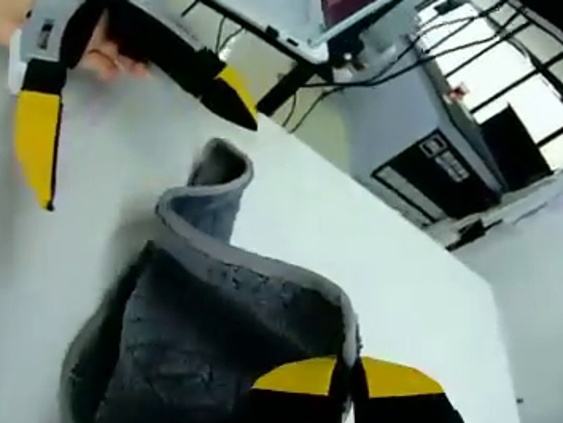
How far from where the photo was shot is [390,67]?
2314mm

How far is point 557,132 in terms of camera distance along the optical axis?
2.621 m

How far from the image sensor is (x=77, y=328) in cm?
18.6

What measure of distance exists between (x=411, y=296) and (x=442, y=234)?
2324 mm

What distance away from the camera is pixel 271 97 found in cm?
55.3

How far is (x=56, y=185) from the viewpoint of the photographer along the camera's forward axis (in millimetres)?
217

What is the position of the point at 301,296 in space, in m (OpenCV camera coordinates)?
(0.007, 0.032, 0.125)

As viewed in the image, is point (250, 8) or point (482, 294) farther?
point (482, 294)

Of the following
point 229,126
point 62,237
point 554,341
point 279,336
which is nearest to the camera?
point 279,336

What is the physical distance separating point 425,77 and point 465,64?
3.057 metres

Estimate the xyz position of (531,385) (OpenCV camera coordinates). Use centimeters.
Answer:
(166.9, 125.4, 163.5)

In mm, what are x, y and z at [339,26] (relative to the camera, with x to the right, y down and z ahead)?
(48, -173, 279)

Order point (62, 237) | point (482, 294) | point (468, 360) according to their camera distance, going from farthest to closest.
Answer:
point (482, 294) > point (468, 360) > point (62, 237)

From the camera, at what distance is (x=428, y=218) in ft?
8.067

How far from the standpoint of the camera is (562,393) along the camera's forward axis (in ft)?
4.643

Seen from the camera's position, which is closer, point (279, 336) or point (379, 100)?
point (279, 336)

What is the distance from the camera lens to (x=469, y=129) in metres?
2.066

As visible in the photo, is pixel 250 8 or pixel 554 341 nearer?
pixel 250 8

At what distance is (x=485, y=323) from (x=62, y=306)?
792mm

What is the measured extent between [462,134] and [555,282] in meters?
1.276

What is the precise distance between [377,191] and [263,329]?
2245 mm

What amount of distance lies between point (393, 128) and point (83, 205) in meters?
2.095

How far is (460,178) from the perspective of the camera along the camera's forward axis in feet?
6.771
